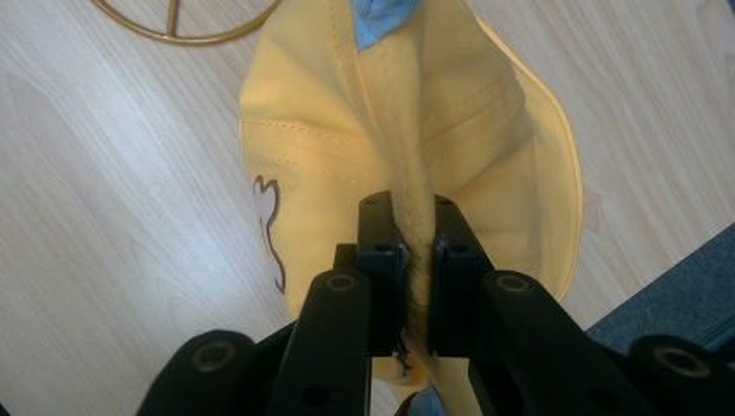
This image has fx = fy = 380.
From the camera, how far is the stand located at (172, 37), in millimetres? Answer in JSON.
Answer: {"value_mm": 248}
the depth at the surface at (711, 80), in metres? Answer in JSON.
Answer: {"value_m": 0.300}
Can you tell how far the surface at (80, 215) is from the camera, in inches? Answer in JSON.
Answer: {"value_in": 9.8}
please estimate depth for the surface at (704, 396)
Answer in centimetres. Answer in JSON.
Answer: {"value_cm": 5.0}
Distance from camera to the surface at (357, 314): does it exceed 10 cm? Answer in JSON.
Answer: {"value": false}
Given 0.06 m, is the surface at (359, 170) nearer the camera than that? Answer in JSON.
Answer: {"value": false}
